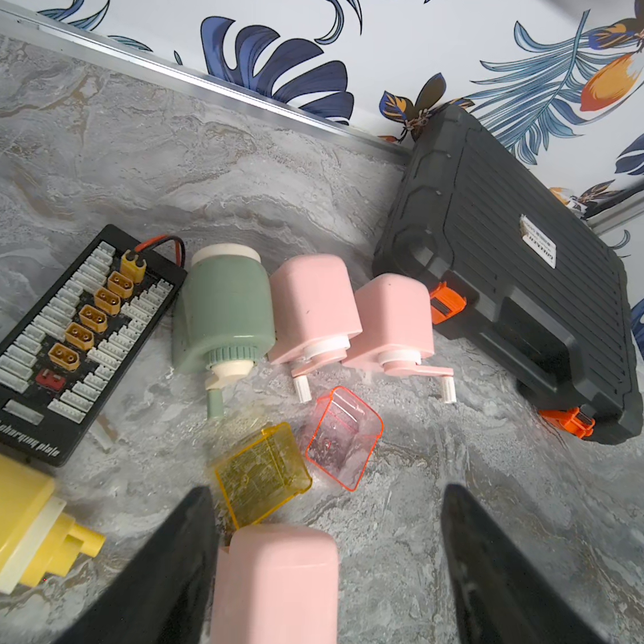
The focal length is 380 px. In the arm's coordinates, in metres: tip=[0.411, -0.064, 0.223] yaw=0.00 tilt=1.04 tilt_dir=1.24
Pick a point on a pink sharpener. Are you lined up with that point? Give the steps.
Pink sharpener: pixel (273, 584)
Where the gripper would land if it went straight down: (177, 508)
Gap right in the image: about 0.041 m
Gap up in the image: about -0.033 m
Image right, in the arm's axes = (cos(yaw), sin(yaw)) = (cos(0.00), sin(0.00)) = (1.000, 0.000)
Image up, in the arm's axes = (-sin(yaw), cos(yaw)) = (0.000, 1.000)
Move = gap right * image right + gap up * image up = 0.041 * (1.000, 0.000) + (-0.033) * (0.000, 1.000) = (0.041, -0.033) m
Target = tip + move = (0.411, -0.064) + (0.041, -0.033) = (0.452, -0.097) m
Distance to move = sqrt(0.041^2 + (-0.033)^2) = 0.053 m
Lined up (within 0.02 m)? 0.053 >= 0.02, so no
